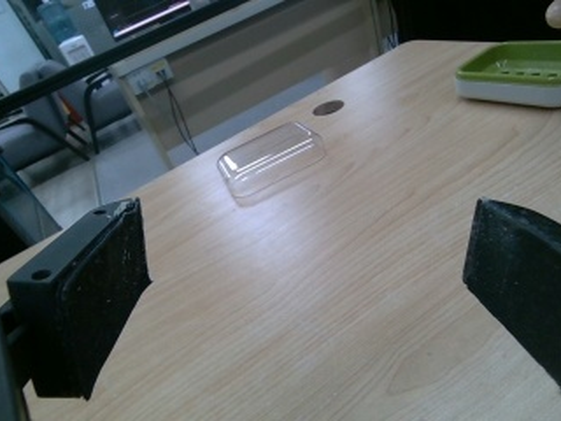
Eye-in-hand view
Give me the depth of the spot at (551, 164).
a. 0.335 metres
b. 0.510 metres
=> a. 0.335 metres
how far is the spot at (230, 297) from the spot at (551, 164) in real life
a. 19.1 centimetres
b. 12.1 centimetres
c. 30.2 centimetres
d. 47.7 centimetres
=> c. 30.2 centimetres
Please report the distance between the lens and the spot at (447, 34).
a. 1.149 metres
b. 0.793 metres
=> a. 1.149 metres
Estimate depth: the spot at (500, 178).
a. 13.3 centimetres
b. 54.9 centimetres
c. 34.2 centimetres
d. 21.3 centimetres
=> c. 34.2 centimetres
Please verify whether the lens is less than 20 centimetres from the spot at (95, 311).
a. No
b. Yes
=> b. Yes
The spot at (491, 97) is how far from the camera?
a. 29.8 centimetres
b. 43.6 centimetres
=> b. 43.6 centimetres
